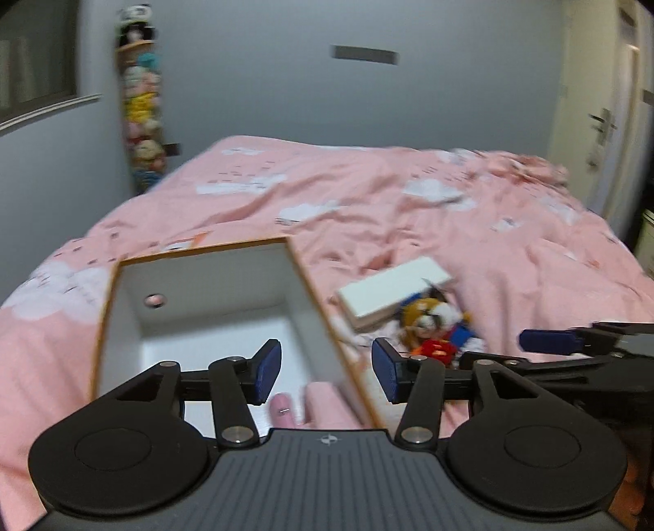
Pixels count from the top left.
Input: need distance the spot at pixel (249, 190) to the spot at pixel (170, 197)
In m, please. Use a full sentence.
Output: The segment joining the spot at pixel (249, 190) and the spot at pixel (170, 197) has a length of 0.198 meters.
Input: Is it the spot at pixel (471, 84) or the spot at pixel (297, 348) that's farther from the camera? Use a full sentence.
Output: From the camera's viewpoint, the farther of the spot at pixel (471, 84) and the spot at pixel (297, 348) is the spot at pixel (471, 84).
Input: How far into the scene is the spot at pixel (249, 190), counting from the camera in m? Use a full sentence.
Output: From the viewpoint of this photo, the spot at pixel (249, 190) is 0.709 meters away.
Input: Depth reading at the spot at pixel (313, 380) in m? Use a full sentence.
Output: From the viewpoint of this photo, the spot at pixel (313, 380) is 0.349 meters away.
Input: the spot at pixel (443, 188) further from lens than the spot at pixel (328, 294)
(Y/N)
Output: Y
